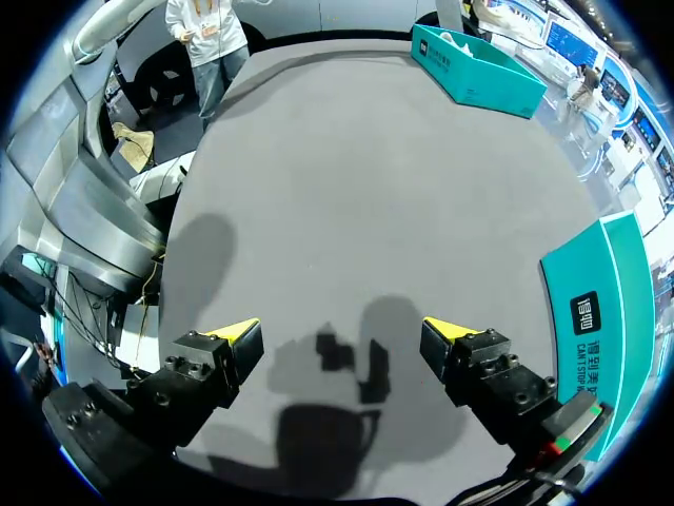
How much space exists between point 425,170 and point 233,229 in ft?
1.022

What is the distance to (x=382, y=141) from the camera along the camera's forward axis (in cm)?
35.8

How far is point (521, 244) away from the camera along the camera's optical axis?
26.8 cm

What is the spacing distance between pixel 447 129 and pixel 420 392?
454 millimetres

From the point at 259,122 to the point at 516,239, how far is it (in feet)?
1.744

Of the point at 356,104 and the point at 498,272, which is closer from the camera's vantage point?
the point at 498,272

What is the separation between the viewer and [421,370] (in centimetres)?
21.4

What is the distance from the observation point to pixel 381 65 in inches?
20.17

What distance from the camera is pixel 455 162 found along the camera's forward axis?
335 millimetres

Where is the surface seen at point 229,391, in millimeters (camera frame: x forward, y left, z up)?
(67, 46, -60)

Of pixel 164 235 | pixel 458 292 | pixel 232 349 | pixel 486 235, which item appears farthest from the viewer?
pixel 164 235

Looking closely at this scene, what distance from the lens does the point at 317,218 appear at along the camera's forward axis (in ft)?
0.985

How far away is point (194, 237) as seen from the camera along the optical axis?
299mm

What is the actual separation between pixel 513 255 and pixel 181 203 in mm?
563

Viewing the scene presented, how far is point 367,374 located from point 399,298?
9.7 centimetres

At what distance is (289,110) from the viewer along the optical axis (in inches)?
16.38

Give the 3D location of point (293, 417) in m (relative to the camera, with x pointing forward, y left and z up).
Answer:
(0.196, 0.056, -0.204)

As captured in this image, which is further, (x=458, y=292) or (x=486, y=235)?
(x=486, y=235)

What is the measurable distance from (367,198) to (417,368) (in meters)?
0.232

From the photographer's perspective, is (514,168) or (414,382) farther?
(514,168)

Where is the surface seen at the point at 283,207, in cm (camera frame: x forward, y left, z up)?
(31.1, 8.3, 5.1)

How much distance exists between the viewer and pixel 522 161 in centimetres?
34.0

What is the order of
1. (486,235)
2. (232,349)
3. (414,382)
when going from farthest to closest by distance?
(486,235) > (414,382) > (232,349)
